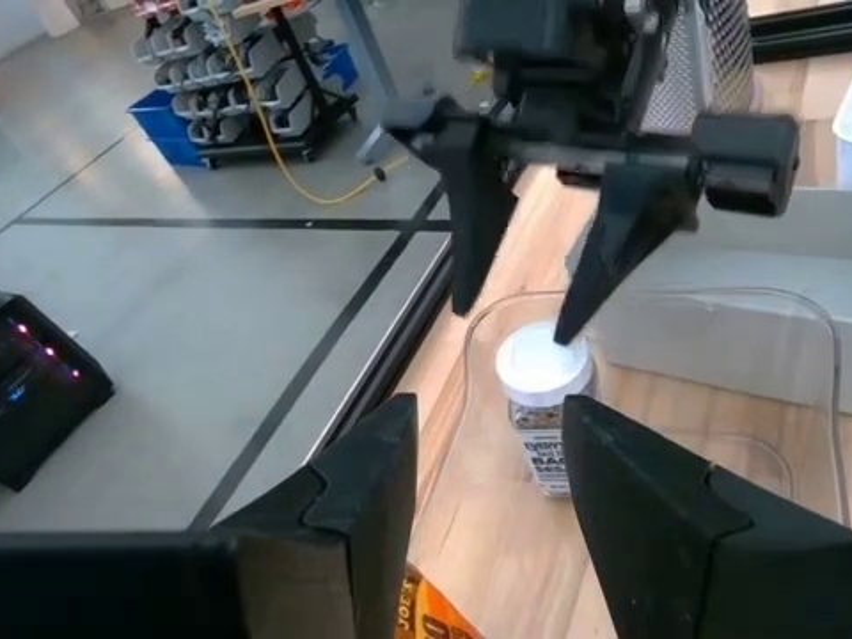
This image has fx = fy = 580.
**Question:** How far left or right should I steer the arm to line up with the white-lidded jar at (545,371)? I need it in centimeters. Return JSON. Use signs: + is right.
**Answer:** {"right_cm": 3.9}

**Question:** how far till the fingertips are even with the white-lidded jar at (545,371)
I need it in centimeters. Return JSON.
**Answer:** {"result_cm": 15.2}

